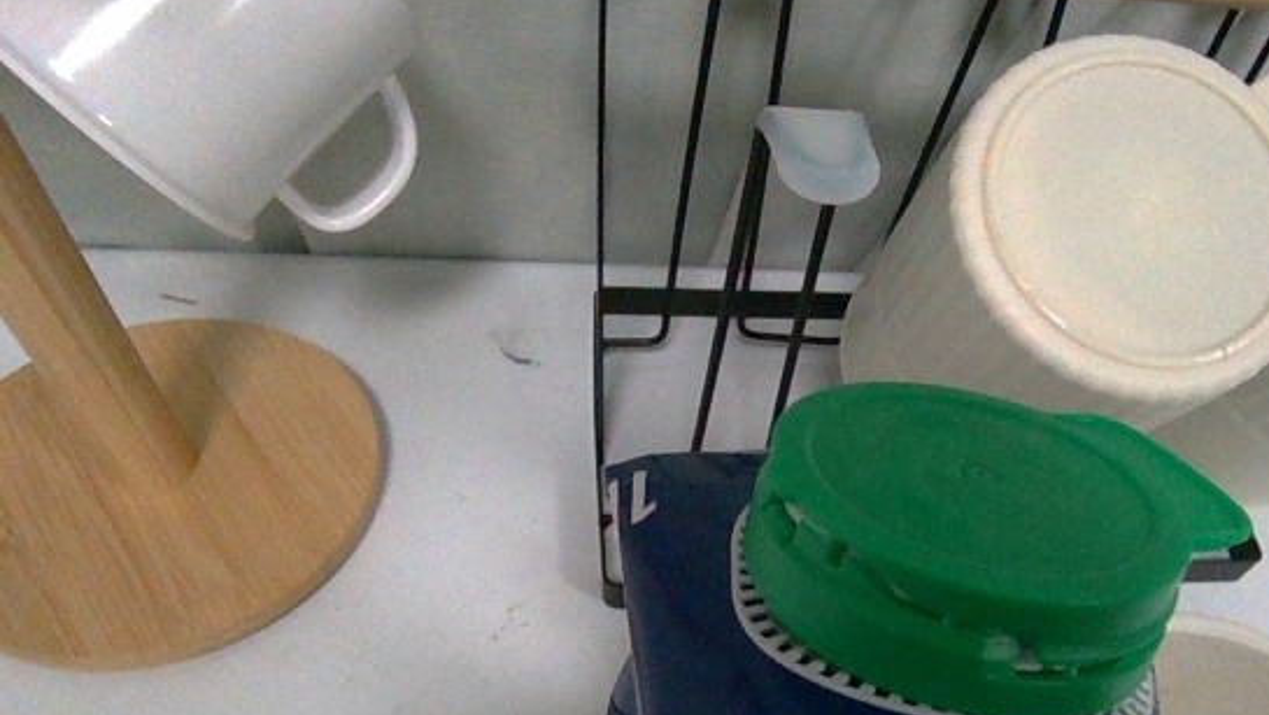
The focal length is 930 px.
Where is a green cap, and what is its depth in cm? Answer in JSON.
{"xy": [979, 522], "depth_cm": 7.7}
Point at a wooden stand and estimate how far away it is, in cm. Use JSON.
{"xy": [161, 504], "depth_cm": 26.7}
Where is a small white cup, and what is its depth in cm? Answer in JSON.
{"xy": [236, 38], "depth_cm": 18.6}
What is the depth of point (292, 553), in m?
0.27
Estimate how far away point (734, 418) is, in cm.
33.2
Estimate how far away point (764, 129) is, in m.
0.17
